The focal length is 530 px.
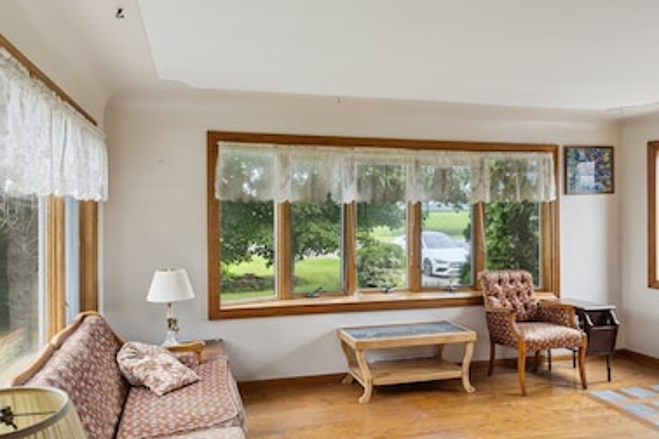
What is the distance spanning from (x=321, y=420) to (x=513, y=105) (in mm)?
3004

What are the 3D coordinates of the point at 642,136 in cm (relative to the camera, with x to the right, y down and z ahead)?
(298, -78, 502)

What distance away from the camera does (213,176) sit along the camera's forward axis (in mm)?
4347

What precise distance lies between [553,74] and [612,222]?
2451mm

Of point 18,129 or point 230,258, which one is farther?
point 230,258

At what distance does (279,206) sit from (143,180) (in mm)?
1107

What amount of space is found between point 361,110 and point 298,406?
2.50 m

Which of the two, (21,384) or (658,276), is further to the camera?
(658,276)

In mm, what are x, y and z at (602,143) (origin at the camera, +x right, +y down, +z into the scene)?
(2713, -748, 5253)

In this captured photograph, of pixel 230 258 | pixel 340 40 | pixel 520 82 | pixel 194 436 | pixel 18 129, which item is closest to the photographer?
pixel 18 129

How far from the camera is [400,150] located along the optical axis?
471 cm

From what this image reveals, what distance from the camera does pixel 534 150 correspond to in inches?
200

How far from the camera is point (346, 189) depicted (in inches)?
180

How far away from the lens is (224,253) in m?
4.42

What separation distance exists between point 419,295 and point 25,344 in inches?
124

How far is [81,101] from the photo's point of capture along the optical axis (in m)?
3.36

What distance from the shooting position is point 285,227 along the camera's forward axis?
4543 mm

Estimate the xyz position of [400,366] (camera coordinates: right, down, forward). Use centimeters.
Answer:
(59, 124, 439)

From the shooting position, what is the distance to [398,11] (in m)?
2.47

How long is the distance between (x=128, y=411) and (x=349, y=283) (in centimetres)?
235

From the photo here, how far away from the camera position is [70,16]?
2500 millimetres

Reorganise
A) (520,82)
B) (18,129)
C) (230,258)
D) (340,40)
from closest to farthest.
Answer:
(18,129)
(340,40)
(520,82)
(230,258)

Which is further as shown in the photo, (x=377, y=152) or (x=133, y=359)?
(x=377, y=152)
